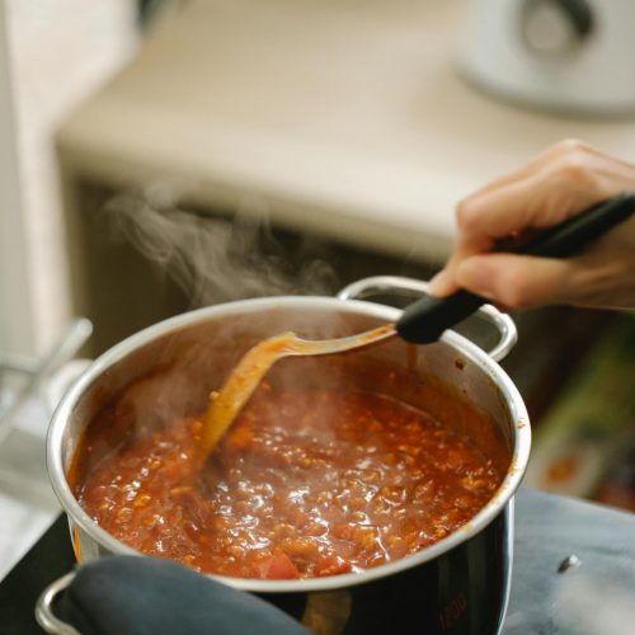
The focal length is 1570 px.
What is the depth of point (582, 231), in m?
0.75
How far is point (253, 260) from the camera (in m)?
1.21
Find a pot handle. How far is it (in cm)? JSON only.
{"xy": [422, 287], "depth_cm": 81.8}
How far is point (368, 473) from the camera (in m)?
0.81
